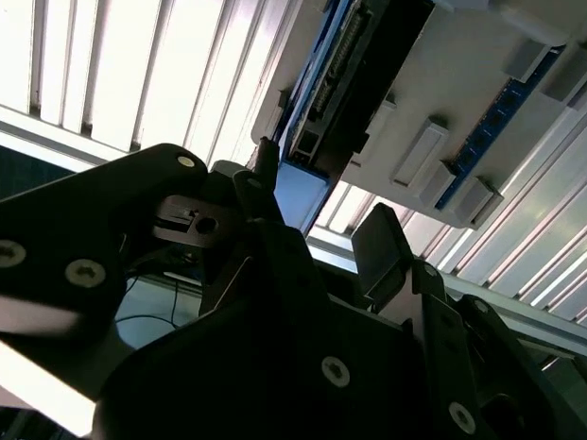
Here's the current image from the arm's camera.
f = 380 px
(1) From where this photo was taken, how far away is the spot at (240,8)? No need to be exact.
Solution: In this image, the depth of the spot at (240,8) is roughly 25cm.
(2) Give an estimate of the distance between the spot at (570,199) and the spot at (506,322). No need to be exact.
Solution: The vector from the spot at (570,199) to the spot at (506,322) has a length of 15cm.
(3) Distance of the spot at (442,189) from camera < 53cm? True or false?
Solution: True.
